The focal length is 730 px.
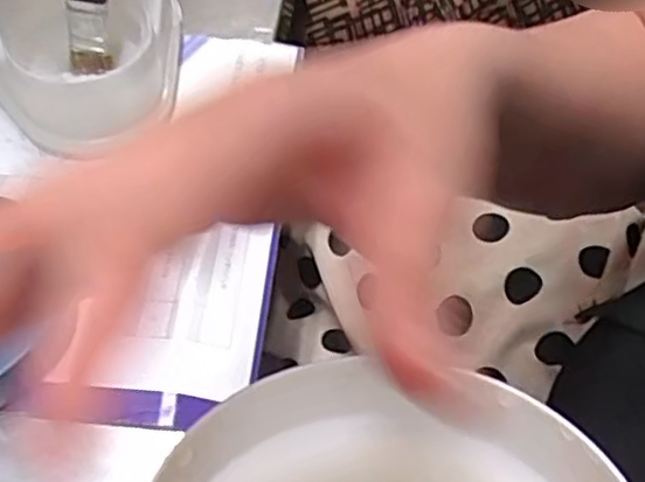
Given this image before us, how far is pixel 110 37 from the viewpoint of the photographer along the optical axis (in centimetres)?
44.7

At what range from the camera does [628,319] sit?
14.17 inches

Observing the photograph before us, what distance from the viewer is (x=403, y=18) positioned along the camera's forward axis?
74.2 centimetres

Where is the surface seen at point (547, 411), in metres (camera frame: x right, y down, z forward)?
(0.057, 0.044, 0.185)

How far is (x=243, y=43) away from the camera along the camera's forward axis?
1.728ft

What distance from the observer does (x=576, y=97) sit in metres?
0.28

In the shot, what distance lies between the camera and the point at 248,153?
0.17m

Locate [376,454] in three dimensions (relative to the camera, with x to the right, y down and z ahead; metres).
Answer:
(0.016, 0.065, 0.217)

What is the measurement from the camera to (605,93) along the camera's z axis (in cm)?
29.7

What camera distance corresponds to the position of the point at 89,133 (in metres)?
0.44

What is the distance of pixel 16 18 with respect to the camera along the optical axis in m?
0.43
